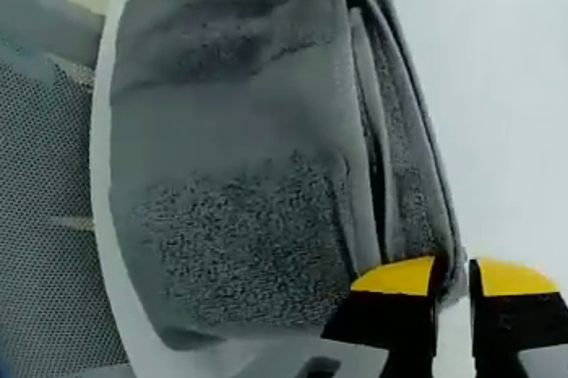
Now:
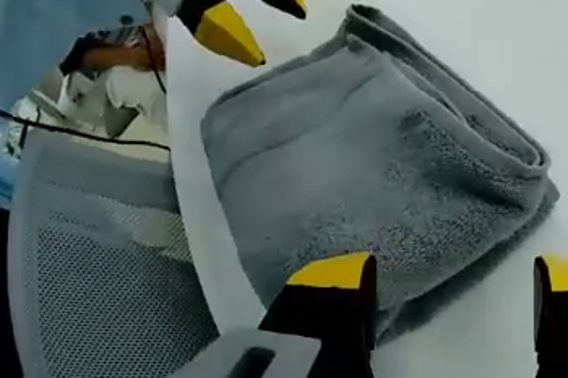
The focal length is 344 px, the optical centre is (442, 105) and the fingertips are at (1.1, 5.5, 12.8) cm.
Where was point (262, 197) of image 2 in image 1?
[143, 141]
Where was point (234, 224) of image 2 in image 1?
[112, 154]
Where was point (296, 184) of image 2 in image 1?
[181, 146]
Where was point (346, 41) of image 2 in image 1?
out of view
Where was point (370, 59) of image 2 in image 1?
[334, 12]
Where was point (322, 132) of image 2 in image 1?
[235, 91]
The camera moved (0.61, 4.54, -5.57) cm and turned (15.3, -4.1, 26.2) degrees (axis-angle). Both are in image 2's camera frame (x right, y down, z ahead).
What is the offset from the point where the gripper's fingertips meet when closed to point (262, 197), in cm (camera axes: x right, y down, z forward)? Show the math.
In image 1: (143, 141)
Lens distortion: too large to triangulate
Estimated depth: about 16.3 cm
Right of the camera: about -9.8 cm
Down from the camera: about 5.0 cm
Offset = (right, down, depth) - fingertips = (-9.8, 5.0, 16.3) - (1.1, 5.5, 12.8) = (-10.9, -0.5, 3.5) cm
Would closing now pinch that exact spot? no
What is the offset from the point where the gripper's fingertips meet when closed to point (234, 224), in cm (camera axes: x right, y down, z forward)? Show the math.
In image 1: (112, 154)
Lens distortion: too large to triangulate
Estimated depth: about 15.9 cm
Right of the camera: about -11.7 cm
Down from the camera: about 6.7 cm
Offset = (right, down, depth) - fingertips = (-11.7, 6.7, 15.9) - (1.1, 5.5, 12.8) = (-12.8, 1.2, 3.1) cm
Would closing now pinch that exact spot? no
